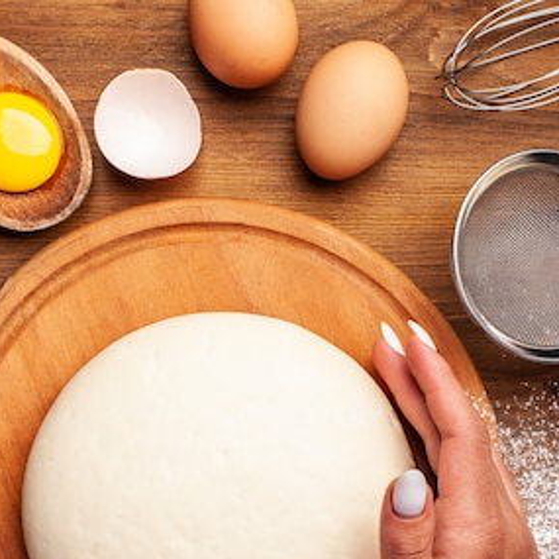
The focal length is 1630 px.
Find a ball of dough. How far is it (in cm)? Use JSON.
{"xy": [214, 505], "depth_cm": 60.2}
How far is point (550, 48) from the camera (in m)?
0.678
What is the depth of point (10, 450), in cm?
65.2
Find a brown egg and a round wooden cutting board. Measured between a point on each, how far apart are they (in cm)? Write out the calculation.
Brown egg: pixel (350, 108), depth: about 63.3 cm
Round wooden cutting board: pixel (73, 334), depth: about 65.4 cm
Difference in the image plane: about 13.9 cm
Depth difference = 65.4 - 63.3 = 2.1 cm
Straight-line distance = sqrt(difference in the image plane^2 + depth difference^2) = sqrt(13.9^2 + 2.1^2) = 14.1 cm
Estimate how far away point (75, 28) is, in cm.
66.5
